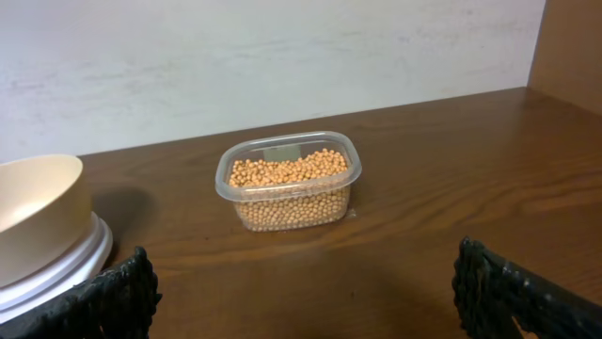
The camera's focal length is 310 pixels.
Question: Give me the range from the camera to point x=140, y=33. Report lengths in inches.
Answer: ~19.9 inches.

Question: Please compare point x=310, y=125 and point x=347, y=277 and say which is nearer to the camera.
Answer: Point x=347, y=277.

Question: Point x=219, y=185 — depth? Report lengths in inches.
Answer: ~12.5 inches.

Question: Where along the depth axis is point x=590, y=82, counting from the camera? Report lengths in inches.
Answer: ~19.7 inches.

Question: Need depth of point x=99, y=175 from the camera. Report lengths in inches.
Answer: ~20.5 inches.

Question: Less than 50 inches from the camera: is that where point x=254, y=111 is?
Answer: Yes.

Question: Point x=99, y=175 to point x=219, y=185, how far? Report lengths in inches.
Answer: ~13.0 inches.

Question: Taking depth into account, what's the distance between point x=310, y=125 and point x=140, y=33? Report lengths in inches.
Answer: ~13.1 inches.

